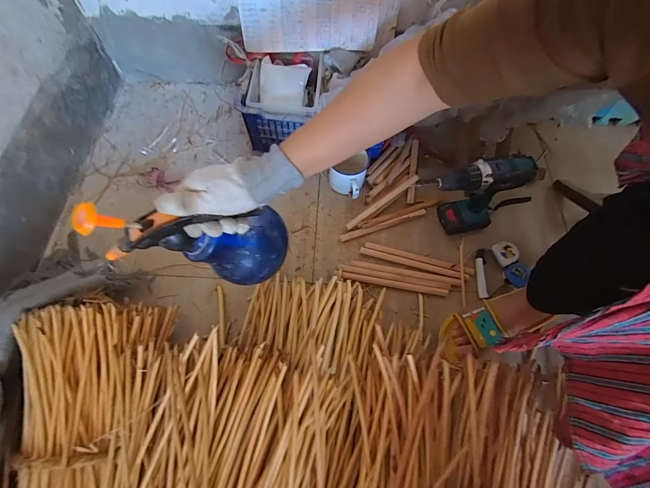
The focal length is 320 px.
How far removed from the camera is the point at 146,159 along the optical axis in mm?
809

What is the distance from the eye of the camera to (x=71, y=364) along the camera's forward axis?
477 millimetres

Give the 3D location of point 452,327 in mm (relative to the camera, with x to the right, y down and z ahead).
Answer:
(257, 169, 636)

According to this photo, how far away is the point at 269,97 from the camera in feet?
2.365

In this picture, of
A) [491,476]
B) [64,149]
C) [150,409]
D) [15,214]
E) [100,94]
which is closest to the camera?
[491,476]

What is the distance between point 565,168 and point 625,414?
795 millimetres

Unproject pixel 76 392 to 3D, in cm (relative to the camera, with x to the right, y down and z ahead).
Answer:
(-37.2, 22.3, 47.3)

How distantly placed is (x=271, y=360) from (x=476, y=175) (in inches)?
18.90

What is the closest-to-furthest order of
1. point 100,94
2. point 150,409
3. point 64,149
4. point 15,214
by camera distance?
point 150,409 → point 15,214 → point 64,149 → point 100,94

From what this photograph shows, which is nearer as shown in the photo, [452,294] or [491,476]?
[491,476]

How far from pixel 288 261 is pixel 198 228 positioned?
32.9cm

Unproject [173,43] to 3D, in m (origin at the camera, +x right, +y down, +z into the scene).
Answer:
(-0.395, -0.523, 0.822)

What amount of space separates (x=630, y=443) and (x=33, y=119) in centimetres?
105.0

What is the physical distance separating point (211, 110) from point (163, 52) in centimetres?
18.3

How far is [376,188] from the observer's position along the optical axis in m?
0.762

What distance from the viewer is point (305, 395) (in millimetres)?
450

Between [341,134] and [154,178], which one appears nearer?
[341,134]

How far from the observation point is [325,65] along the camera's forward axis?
755 mm

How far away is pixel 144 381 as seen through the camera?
1.621 feet

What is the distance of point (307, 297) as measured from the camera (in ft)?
2.085

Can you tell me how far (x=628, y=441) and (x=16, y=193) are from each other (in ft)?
3.264

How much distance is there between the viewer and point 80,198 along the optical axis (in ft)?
2.536

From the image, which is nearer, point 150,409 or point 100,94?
point 150,409
